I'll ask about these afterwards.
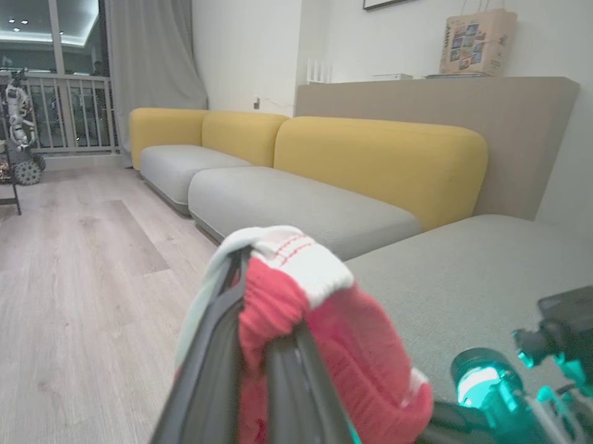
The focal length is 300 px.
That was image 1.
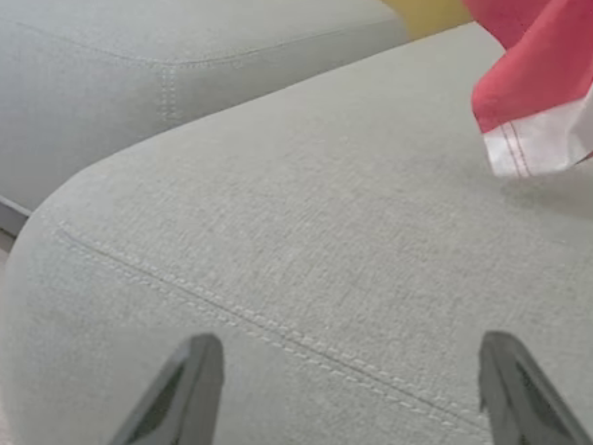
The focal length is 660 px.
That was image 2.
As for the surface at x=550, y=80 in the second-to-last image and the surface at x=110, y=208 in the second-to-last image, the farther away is the surface at x=110, y=208 in the second-to-last image.
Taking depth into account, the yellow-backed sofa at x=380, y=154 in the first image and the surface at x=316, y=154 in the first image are 0.40 metres apart.
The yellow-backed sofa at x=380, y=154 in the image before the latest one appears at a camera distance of 1.37 metres.
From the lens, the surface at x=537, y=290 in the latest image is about 0.32 metres away.
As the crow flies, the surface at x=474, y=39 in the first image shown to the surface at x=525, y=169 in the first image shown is 0.65 metres.
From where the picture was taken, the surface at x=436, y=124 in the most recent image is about 0.49 metres away.
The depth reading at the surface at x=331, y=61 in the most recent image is 0.84 metres.
